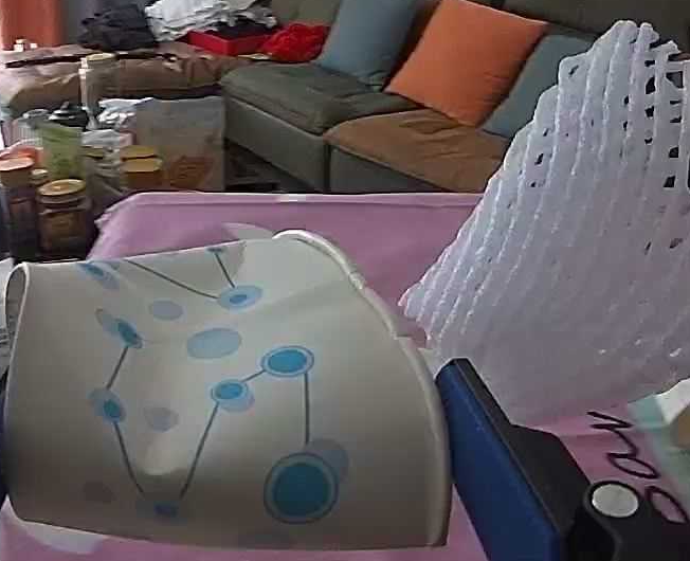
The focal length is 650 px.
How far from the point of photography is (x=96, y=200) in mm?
1059

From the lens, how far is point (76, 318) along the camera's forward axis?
0.100m

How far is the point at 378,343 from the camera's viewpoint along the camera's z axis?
11.3 cm

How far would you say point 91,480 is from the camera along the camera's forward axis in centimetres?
8.8

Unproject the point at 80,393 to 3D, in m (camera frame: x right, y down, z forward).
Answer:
(-0.039, 0.018, 0.092)

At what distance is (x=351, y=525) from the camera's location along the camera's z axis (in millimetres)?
97

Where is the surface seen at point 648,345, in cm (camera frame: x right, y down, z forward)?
(8.0, 1.9, 15.7)

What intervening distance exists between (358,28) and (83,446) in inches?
91.92

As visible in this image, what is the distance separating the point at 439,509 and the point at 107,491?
5.2 centimetres

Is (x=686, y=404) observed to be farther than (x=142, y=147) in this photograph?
No

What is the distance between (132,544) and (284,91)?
1.950 m

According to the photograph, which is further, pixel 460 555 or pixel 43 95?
pixel 43 95

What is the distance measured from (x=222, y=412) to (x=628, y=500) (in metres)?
0.061

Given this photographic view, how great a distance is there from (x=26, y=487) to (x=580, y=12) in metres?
1.971

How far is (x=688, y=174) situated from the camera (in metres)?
0.137

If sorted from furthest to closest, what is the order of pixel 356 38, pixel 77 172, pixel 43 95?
pixel 356 38, pixel 43 95, pixel 77 172

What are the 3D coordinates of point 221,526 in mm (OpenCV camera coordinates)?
(-17, 37, 92)

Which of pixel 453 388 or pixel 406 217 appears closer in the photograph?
pixel 453 388

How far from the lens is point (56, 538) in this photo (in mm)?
198

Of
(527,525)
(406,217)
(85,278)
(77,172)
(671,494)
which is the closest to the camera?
(527,525)

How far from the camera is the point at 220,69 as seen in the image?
7.640 feet

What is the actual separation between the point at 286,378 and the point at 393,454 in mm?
22

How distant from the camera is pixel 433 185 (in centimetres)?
149.2
